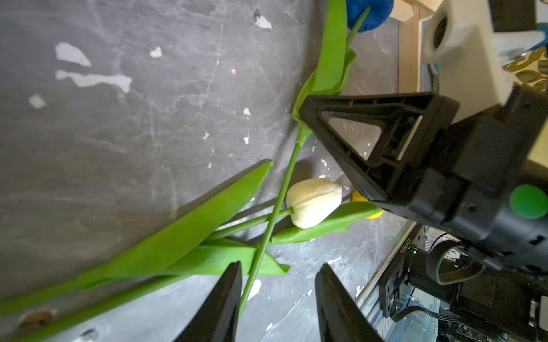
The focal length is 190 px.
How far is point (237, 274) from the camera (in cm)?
8.7
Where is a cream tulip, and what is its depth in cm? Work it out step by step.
Position in the image: (314, 203)
Opposite edges: (292, 208), (342, 192)
Apparent size = sqrt((342 - 292)**2 + (208 - 192)**2) = 52 px
True size ~ 4.3 cm
Distance from the camera = focal length * true size / apparent size = 190 * 4.3 / 52 = 15.7 cm
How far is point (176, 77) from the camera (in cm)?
10.0
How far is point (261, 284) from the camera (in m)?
0.151
